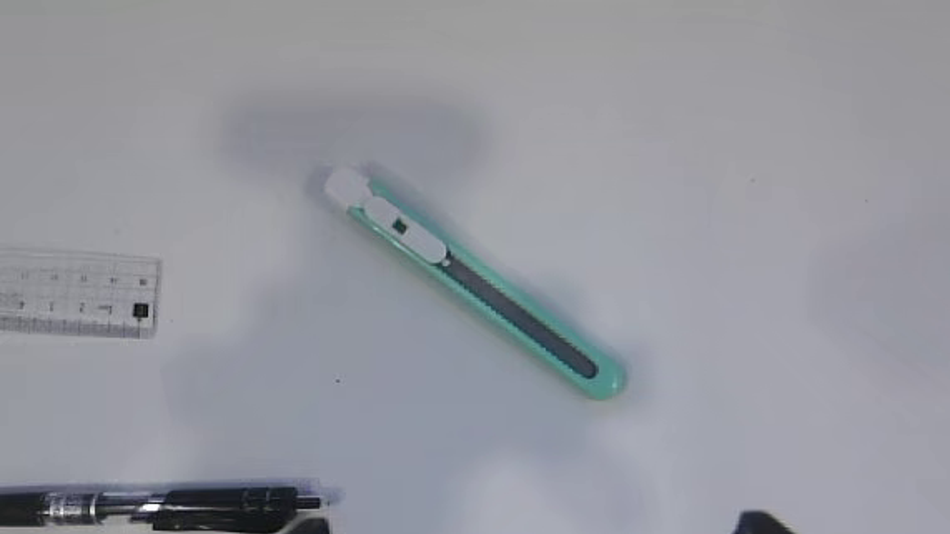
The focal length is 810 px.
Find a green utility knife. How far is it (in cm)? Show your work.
Location: (368, 200)
Endpoints: (331, 173), (618, 392)
Span in pixels = √((618 - 331)² + (392 - 173)²) = 361 px
Physical span ≈ 12.9 cm
Distance from the camera = focal length · physical span / span in pixels = 810 · 12.9 / 361 = 28.9 cm
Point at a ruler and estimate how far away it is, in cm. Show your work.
Location: (94, 295)
Endpoints: (76, 335), (81, 254)
Span in pixels = √((81 - 76)² + (335 - 254)²) = 81 px
Physical span ≈ 3.0 cm
Distance from the camera = focal length · physical span / span in pixels = 810 · 3.0 / 81 = 30.0 cm
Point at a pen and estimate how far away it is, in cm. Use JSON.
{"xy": [257, 511], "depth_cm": 28.0}
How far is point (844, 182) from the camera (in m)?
0.308
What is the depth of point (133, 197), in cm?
30.3
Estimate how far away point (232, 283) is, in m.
0.300
